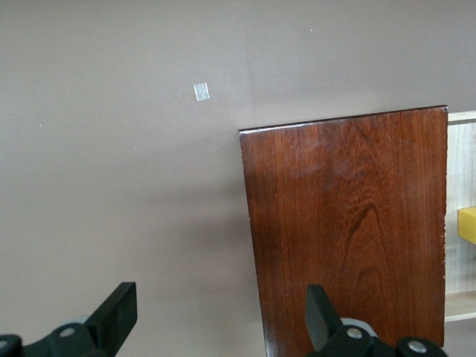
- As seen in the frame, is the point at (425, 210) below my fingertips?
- no
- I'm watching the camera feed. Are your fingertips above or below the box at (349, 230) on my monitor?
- below
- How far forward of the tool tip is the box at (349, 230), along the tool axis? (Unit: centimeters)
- 20.8 cm
